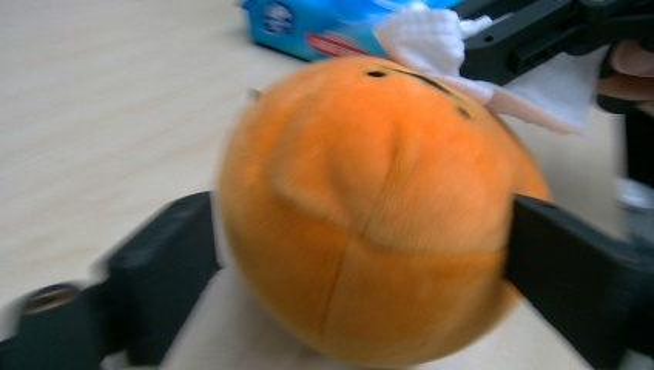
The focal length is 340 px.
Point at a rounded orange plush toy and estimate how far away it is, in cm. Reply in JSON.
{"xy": [374, 174], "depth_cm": 8.2}
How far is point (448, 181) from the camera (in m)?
0.09
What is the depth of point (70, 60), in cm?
25.6
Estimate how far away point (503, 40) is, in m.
0.11
